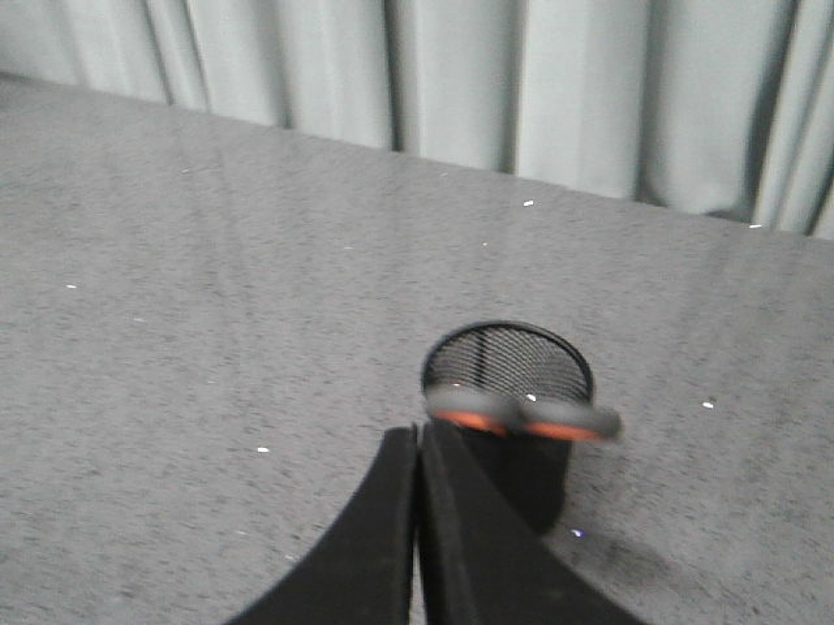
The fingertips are 234 mm off the table.
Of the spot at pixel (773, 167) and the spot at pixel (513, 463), the spot at pixel (513, 463) is higher.
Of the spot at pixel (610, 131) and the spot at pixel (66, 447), the spot at pixel (66, 447) is lower.
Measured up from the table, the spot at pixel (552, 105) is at 86 mm.
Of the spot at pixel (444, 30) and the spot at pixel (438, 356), the spot at pixel (444, 30) is higher.
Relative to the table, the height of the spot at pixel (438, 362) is 87 mm.
